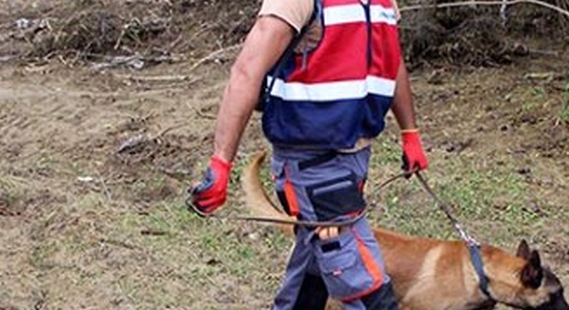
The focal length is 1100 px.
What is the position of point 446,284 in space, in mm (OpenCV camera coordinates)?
(667, 536, 4544)

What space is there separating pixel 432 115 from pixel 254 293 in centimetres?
336

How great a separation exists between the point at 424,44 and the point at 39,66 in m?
3.78

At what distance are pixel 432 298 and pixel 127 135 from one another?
424 cm

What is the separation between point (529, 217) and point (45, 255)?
2835 mm

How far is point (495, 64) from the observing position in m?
9.66

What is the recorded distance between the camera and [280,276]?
5.92m

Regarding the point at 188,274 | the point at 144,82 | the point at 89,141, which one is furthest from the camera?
the point at 144,82

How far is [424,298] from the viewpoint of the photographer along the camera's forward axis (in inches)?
179

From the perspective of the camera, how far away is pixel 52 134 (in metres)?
8.49

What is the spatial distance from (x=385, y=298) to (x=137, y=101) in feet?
18.3

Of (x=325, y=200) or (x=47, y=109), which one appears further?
(x=47, y=109)

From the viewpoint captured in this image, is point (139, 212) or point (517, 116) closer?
point (139, 212)

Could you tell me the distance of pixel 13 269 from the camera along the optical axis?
570cm

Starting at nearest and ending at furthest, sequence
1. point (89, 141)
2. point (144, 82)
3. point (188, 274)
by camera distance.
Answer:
point (188, 274)
point (89, 141)
point (144, 82)

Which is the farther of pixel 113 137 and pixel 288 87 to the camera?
pixel 113 137

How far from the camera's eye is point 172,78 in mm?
10103

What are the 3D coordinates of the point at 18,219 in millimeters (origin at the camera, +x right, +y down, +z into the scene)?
(-1576, 380, 6478)

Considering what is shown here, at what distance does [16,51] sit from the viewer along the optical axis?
11.4 metres

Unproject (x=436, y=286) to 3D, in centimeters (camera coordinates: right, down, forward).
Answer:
(63, 54, 455)

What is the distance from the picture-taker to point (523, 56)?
32.5ft

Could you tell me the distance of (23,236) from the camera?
6.20 m

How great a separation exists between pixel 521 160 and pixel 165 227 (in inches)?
101
